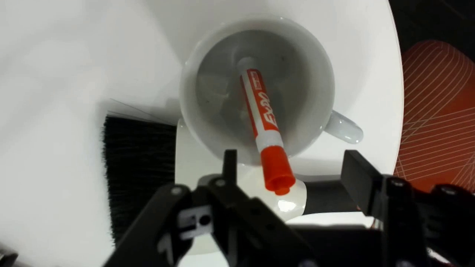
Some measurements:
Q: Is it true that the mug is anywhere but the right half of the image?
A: no
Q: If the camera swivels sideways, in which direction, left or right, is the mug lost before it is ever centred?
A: left
